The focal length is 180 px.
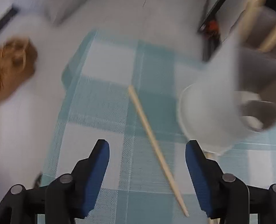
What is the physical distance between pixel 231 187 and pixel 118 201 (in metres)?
0.15

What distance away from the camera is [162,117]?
0.24 m

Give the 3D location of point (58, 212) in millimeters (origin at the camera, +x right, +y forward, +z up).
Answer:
(-31, 54, -39)

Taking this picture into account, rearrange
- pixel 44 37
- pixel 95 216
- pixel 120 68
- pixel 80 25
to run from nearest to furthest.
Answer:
1. pixel 95 216
2. pixel 120 68
3. pixel 44 37
4. pixel 80 25

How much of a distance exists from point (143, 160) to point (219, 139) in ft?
0.31

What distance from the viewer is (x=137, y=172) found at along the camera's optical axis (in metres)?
0.20

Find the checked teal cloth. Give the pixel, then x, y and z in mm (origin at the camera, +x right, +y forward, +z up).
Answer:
[107,112], at (-39, 221, -1)

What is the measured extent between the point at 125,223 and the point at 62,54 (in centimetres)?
74.0

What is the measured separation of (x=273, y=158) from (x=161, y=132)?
24.9 cm

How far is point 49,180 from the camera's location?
0.17m

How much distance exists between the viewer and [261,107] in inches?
6.07

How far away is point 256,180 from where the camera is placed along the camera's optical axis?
23.8 cm

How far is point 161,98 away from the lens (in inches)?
9.99

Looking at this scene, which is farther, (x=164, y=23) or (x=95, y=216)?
(x=164, y=23)

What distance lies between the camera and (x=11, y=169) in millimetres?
487

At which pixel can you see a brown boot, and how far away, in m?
(9, 70), 0.524 m

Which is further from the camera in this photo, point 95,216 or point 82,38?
point 82,38

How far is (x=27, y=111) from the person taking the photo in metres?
0.58

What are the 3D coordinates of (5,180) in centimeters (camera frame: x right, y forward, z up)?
(-47.6, 46.4, -25.3)

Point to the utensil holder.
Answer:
(241, 89)
